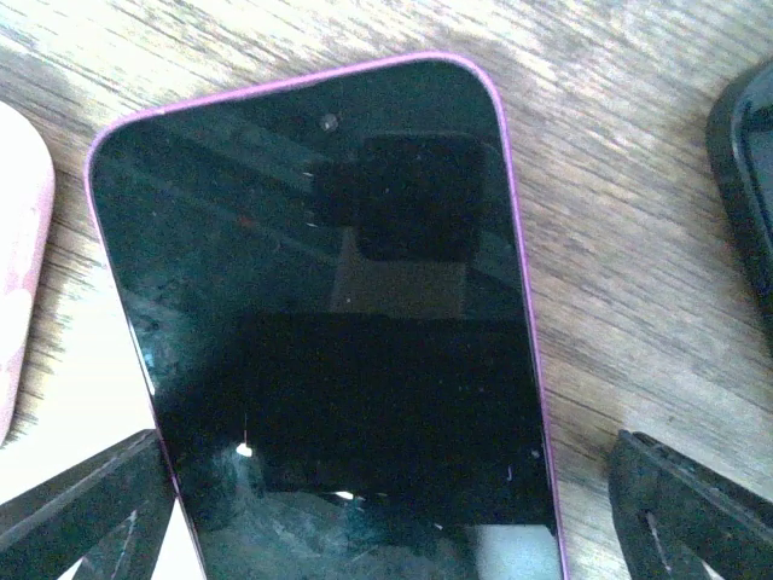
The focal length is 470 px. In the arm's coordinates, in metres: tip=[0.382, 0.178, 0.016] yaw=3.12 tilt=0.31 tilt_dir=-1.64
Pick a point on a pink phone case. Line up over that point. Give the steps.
Pink phone case: at (280, 85)
Spot straight below the gripper: (391, 460)
Error right in the image: about -0.020 m
Error up in the image: about 0.071 m
Image right, in the arm's axes = (cos(yaw), sin(yaw)) = (cos(3.12), sin(3.12)) = (-1.000, 0.022)
Image up, in the arm's axes = (-sin(yaw), cos(yaw)) = (-0.022, -1.000)
Move = error right * image right + error up * image up = -0.020 * (-1.000, 0.022) + 0.071 * (-0.022, -1.000) = (0.018, -0.071) m
Target = tip + move = (0.382, 0.178) + (0.018, -0.071) = (0.400, 0.107) m
Distance to move = sqrt(0.018^2 + (-0.071)^2) = 0.073 m
Already lined up (within 0.02 m)? 0.073 >= 0.02, so no
